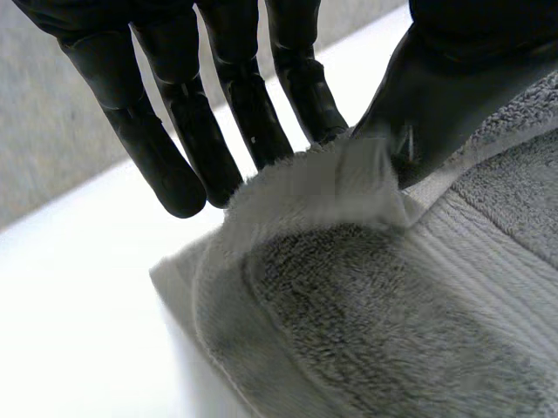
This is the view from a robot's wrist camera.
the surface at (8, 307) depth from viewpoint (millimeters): 333
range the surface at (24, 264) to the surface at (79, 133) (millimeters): 246
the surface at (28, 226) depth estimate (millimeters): 504
